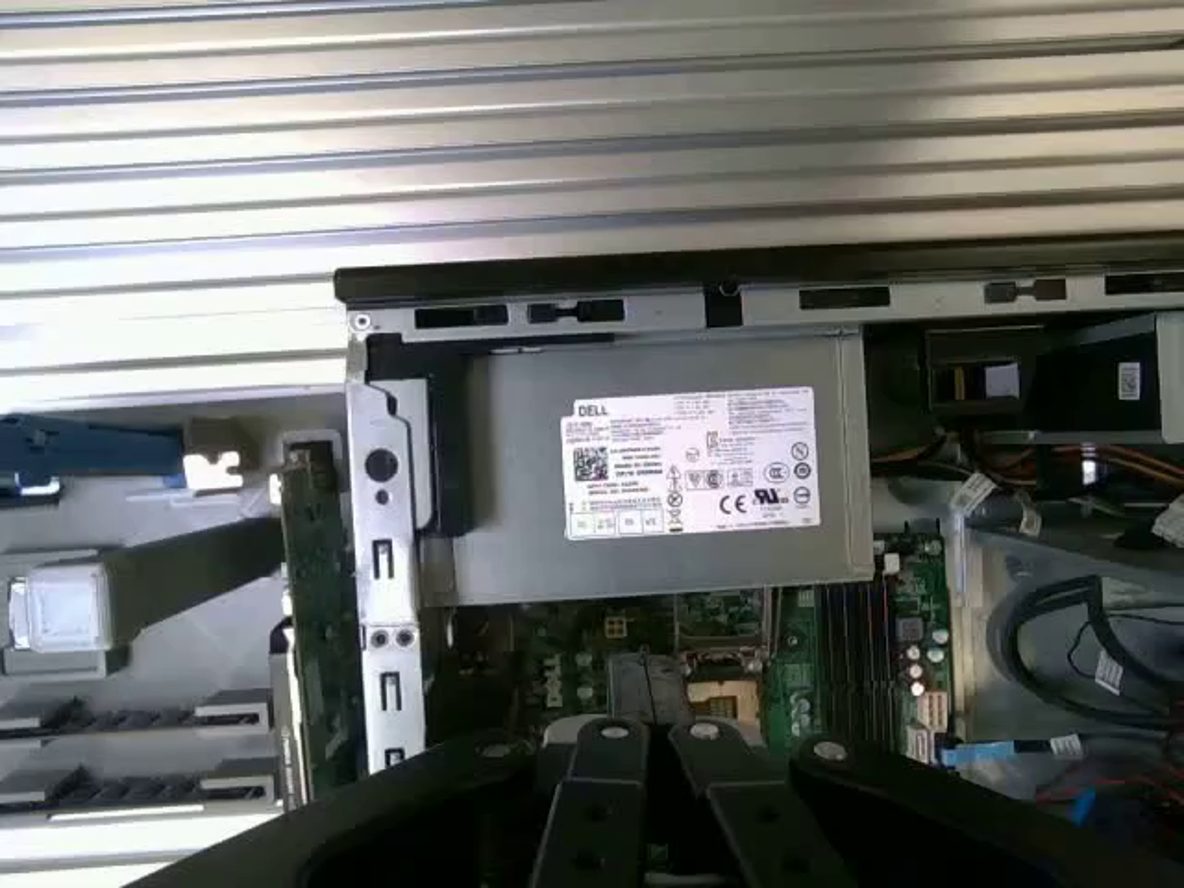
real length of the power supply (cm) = 12.1
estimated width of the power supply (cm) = 7.6
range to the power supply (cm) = 22.3
